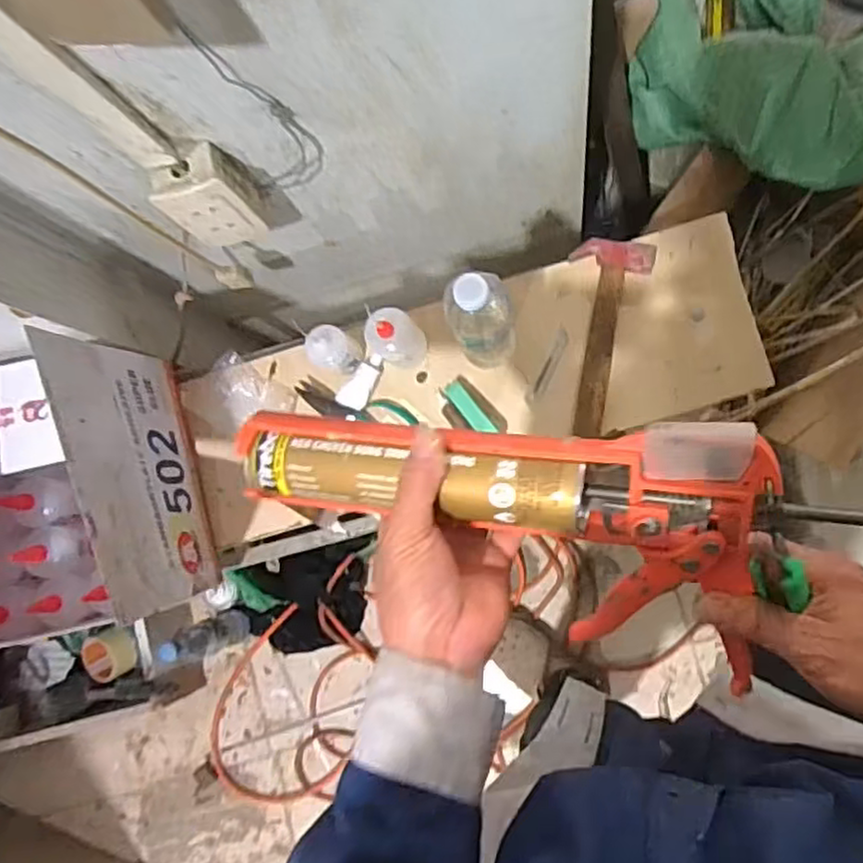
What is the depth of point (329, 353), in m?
0.768
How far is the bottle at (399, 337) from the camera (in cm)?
77.5
